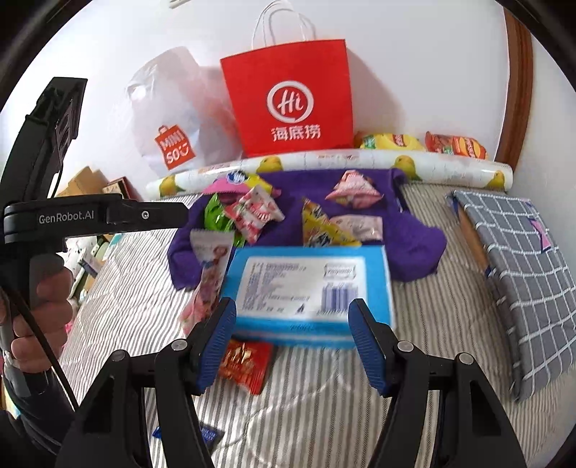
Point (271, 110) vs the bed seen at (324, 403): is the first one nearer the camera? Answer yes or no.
No.

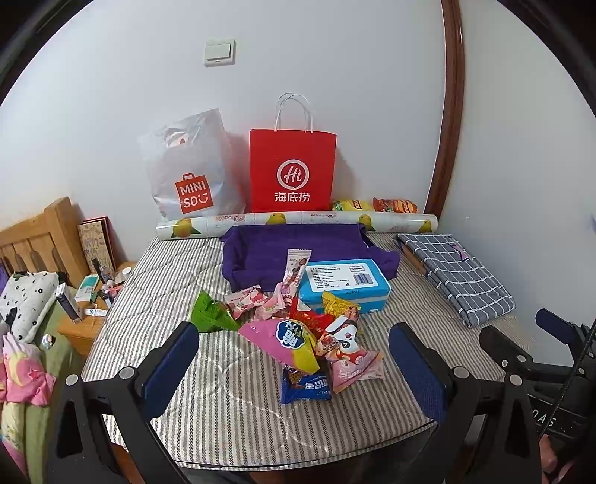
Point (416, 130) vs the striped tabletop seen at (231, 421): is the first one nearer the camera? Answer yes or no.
No.

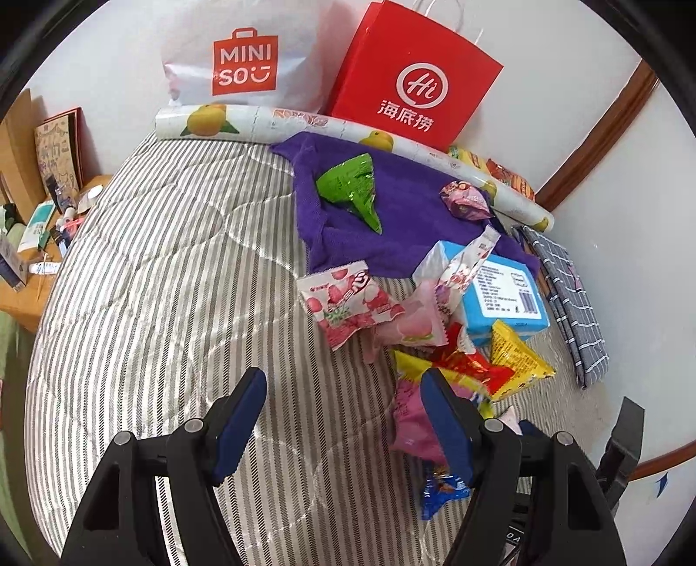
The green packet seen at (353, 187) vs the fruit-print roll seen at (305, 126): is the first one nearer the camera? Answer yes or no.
Yes.

